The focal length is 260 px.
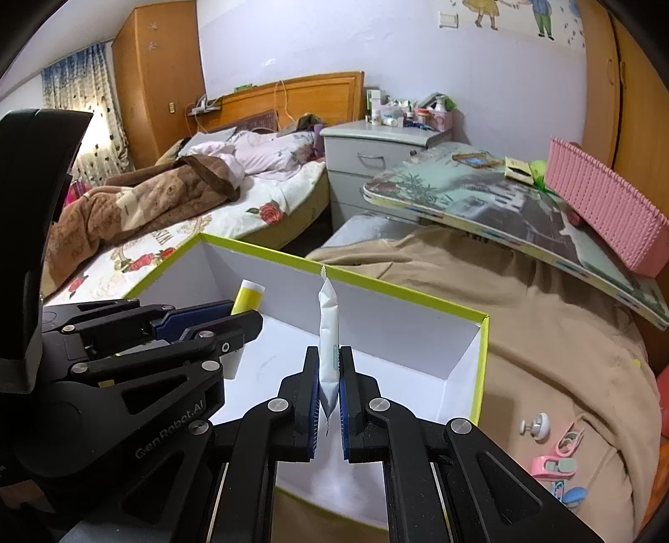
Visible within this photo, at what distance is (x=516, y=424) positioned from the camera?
0.539ft

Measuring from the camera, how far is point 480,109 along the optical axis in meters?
0.87

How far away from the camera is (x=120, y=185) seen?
752 mm

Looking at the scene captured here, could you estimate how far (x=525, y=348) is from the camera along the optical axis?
216mm

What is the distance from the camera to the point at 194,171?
0.81 m

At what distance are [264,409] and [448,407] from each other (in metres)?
0.15

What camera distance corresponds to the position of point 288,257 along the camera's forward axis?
20.7 centimetres

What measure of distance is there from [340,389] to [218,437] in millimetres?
47

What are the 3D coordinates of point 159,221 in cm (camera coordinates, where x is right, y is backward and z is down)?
(-62.5, -76.6, -18.9)

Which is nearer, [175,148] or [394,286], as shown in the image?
[394,286]

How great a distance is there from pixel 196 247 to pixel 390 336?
8.23 inches

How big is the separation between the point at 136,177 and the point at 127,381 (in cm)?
112.5

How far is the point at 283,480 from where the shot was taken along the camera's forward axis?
15.0 centimetres

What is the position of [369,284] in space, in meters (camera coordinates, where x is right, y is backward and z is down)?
(0.025, -0.185, 0.009)

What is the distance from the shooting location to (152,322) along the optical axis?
11.3 cm

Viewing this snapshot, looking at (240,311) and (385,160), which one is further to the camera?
(385,160)

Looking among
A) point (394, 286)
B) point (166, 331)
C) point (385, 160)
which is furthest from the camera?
point (385, 160)

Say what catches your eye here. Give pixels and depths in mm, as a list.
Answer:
- lipstick tube (247, 297): 154 mm
- tan cloth (544, 334): 234 mm
- white knob hook (535, 426): 146 mm
- sachet (329, 326): 101 mm
- box (480, 355): 135 mm
